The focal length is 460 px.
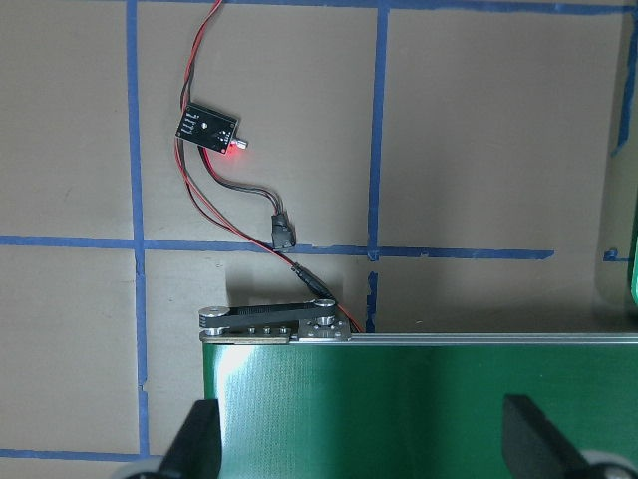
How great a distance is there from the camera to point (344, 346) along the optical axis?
0.417m

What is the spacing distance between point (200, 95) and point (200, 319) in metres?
0.219

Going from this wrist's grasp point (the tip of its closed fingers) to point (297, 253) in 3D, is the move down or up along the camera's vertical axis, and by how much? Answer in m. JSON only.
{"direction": "up", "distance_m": 0.044}

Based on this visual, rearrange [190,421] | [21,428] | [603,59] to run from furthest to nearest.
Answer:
1. [21,428]
2. [603,59]
3. [190,421]

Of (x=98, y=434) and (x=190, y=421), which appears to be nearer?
(x=190, y=421)

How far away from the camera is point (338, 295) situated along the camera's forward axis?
48.4 cm

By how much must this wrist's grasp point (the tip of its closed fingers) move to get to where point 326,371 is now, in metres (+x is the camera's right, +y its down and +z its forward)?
(-0.008, 0.061, 0.260)

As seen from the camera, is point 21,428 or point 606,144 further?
point 21,428

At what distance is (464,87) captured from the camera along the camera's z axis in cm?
45.4

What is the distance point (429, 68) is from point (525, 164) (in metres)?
0.136

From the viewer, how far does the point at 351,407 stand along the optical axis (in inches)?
16.72

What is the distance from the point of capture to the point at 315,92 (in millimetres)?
455

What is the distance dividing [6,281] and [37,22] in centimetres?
26.4

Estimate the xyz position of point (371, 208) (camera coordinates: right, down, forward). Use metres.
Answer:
(0.051, -0.034, 0.471)

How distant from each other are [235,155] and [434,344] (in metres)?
0.264

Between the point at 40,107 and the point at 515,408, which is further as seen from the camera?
the point at 40,107

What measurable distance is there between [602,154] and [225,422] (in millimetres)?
451

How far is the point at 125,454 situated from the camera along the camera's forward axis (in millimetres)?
512

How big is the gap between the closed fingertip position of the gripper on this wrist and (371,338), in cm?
26.5

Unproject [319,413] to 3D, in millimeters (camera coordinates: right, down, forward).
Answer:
(-2, 158, 426)

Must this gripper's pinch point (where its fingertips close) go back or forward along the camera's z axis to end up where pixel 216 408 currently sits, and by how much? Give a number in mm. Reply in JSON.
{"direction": "back", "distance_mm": 18}

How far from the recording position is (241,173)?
46.7 centimetres

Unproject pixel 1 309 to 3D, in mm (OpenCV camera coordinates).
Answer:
(-339, 73, 488)

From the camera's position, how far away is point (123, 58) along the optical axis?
1.480 ft

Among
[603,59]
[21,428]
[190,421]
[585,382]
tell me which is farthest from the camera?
[21,428]

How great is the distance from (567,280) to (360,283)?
216 mm

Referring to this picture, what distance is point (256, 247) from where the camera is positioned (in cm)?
47.8
